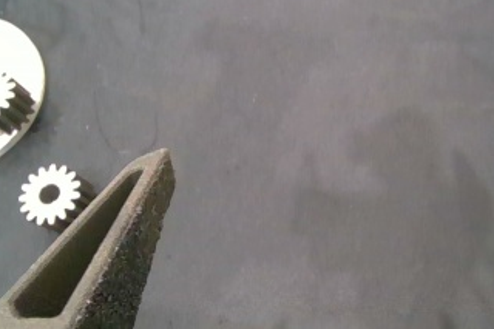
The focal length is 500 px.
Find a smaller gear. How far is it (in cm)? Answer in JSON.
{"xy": [57, 193], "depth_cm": 34.2}
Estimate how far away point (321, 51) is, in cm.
38.3
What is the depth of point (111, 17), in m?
0.41
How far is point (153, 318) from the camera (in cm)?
32.6
